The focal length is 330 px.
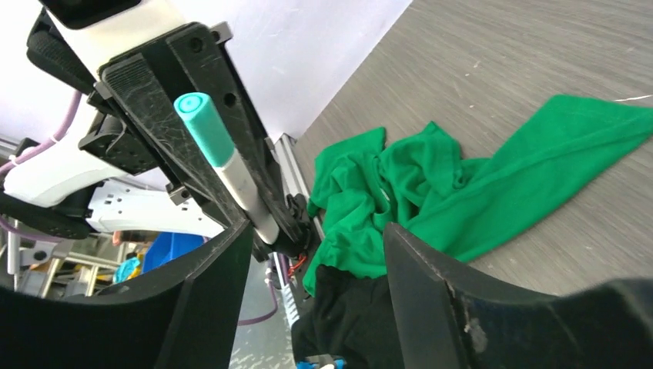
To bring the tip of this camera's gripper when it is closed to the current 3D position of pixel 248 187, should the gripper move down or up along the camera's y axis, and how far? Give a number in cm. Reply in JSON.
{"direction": "up", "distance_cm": 1.9}

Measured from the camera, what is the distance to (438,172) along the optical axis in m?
0.381

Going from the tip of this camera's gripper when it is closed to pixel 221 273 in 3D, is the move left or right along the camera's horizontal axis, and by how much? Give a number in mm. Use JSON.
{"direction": "left", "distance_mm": 29}

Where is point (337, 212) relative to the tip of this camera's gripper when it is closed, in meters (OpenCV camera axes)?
(0.025, 0.016, 0.329)

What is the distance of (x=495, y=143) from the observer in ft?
1.273

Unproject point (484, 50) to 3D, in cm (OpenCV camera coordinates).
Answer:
(22.0, -18.8, 44.9)

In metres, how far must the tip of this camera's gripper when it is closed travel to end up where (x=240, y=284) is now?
0.040

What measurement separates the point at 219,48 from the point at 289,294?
45.6 cm

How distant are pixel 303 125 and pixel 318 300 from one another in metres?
0.476

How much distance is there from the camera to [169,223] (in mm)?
471

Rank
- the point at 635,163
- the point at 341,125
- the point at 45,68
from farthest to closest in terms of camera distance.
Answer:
the point at 341,125 → the point at 635,163 → the point at 45,68

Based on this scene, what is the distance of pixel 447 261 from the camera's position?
96 millimetres

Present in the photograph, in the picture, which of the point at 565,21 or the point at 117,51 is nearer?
the point at 117,51

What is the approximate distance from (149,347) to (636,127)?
0.384m

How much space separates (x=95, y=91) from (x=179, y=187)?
11.0 cm

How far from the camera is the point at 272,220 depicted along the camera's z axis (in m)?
0.171

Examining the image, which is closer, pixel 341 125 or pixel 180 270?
pixel 180 270

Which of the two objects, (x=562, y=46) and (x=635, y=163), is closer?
(x=635, y=163)

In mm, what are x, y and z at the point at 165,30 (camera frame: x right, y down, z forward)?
(-87, -88, 183)

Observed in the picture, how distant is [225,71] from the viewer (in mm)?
178

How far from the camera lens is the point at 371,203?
1.483ft

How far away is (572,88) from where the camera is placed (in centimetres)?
34.6

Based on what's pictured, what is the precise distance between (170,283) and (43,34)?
23.8 cm

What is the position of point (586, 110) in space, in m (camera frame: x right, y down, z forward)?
(0.257, -0.076, 0.321)

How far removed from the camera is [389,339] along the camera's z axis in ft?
1.054

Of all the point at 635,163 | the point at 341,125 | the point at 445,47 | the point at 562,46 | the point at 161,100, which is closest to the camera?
the point at 161,100

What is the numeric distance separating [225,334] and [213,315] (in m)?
0.015
